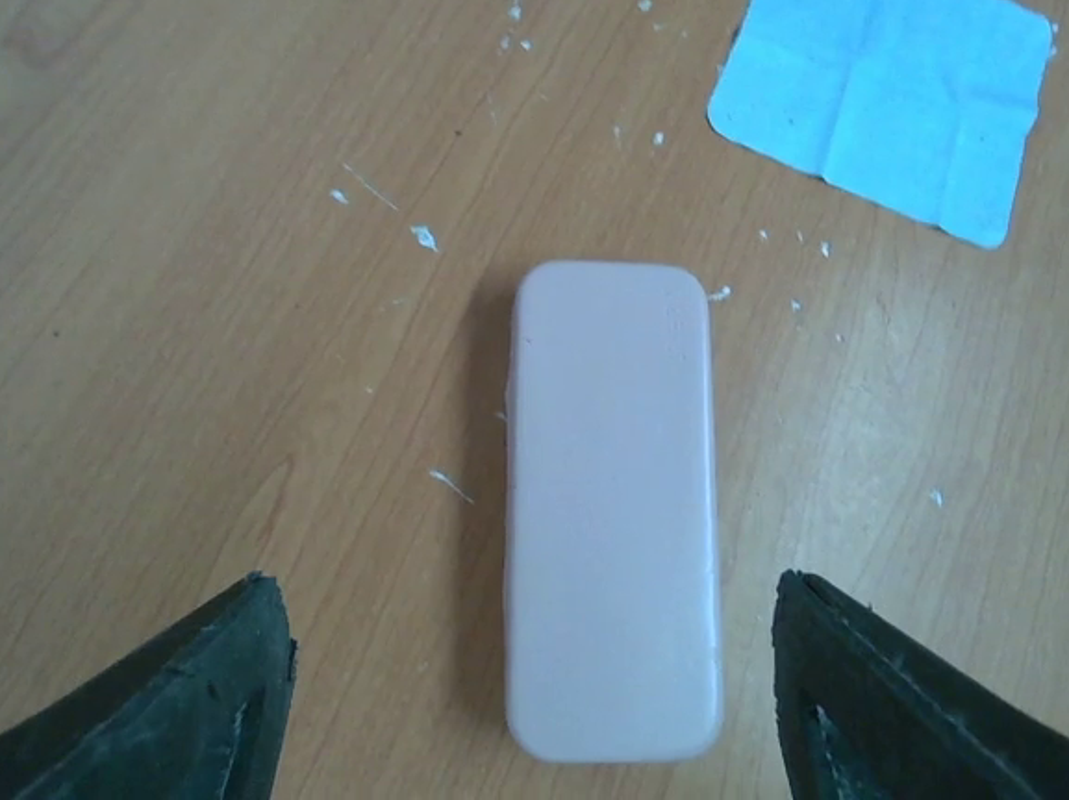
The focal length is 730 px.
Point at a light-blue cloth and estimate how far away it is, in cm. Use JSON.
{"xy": [879, 76], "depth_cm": 32.8}
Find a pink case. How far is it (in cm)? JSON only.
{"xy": [614, 643], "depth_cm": 22.2}
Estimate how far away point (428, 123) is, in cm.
30.1
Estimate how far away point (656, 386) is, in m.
0.245
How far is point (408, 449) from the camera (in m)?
0.266
